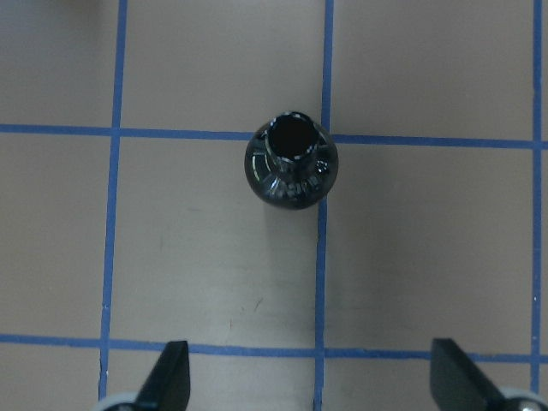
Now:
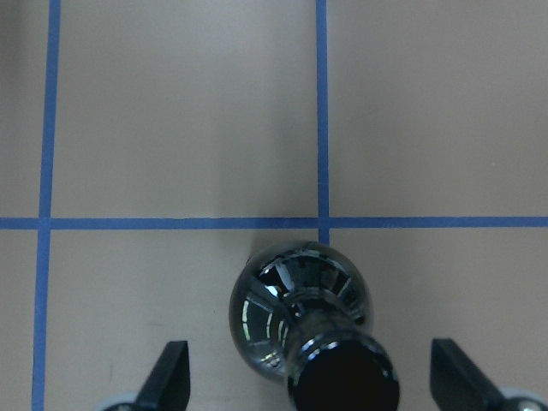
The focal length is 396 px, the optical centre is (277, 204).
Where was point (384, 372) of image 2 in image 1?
moved
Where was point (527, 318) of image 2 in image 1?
[505, 263]
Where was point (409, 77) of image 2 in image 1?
[406, 49]
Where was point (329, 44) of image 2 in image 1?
[335, 20]
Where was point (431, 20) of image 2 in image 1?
out of view
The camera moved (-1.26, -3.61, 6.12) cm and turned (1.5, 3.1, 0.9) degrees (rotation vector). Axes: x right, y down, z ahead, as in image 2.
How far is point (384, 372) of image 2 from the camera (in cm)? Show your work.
In image 1: it moved, so can't triangulate
Estimated depth: about 10.0 cm
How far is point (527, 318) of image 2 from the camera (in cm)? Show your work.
In image 1: (505, 263)
Lens distortion: small
Without the rotation = (505, 263) rotated by (-1.5, -3.1, -0.9) degrees = (479, 268)
Parallax in y = 268 - 318 = -50 px
Pixels from centre = 268 - 204 = 64 px
Depth = (focal length * move down - pixels from centre * move ahead) / parallax = (396 * (-3.61) - 64 * 6.12) / (-50) = (-1429.56 - 391.68) / (-50) = -1821.24 / (-50) = 36.4 cm
